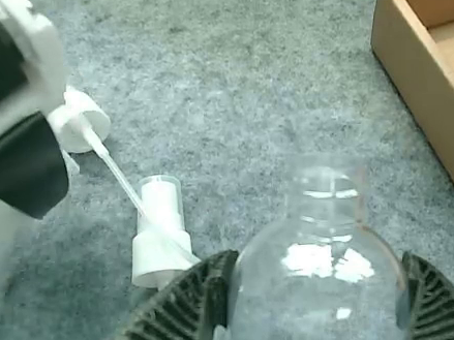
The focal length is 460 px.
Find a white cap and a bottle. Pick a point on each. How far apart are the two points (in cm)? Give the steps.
White cap: at (157, 265), depth ≈ 16.9 cm
Bottle: at (318, 301), depth ≈ 10.6 cm
Difference in the image plane ≈ 5.4 cm
Depth difference = 16.9 - 10.6 = 6.3 cm
Total distance = √(difference in the image plane² + depth difference²) = √(5.4² + 6.3²) = 8.3 cm
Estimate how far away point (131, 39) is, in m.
0.244
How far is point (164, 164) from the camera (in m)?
0.211
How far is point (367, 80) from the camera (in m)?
0.234
